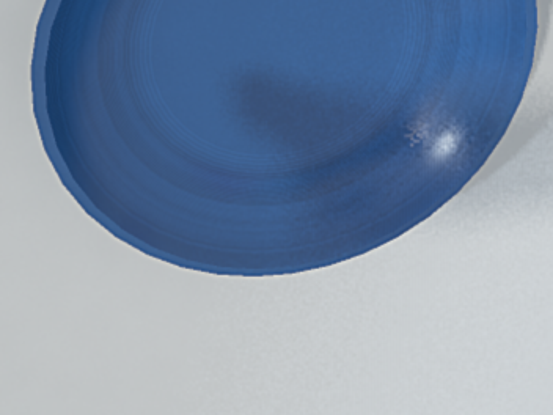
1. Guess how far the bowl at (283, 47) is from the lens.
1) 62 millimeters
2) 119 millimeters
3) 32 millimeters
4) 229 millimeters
4)
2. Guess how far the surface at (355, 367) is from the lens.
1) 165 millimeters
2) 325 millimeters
2)
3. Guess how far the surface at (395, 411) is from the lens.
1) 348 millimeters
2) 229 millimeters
1)
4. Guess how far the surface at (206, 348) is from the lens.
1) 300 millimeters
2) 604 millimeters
1)
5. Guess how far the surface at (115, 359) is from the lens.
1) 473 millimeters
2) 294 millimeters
2)
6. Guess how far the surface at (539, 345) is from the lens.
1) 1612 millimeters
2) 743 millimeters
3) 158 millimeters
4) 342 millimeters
4)
